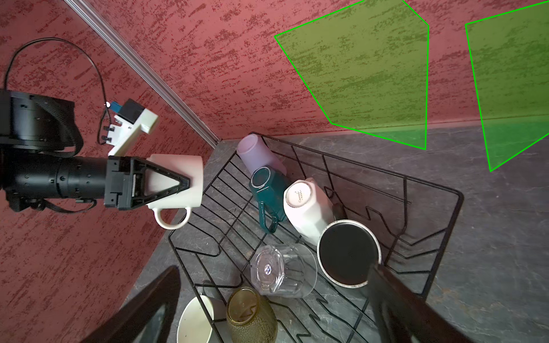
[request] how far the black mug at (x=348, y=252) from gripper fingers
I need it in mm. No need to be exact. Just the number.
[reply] 195
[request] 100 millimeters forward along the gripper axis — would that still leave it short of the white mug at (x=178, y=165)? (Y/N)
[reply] Y
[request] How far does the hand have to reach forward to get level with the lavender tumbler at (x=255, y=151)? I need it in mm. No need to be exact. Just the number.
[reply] 341
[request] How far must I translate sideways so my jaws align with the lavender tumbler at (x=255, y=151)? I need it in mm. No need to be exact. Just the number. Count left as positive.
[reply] 31
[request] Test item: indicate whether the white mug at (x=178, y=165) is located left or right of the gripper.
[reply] left
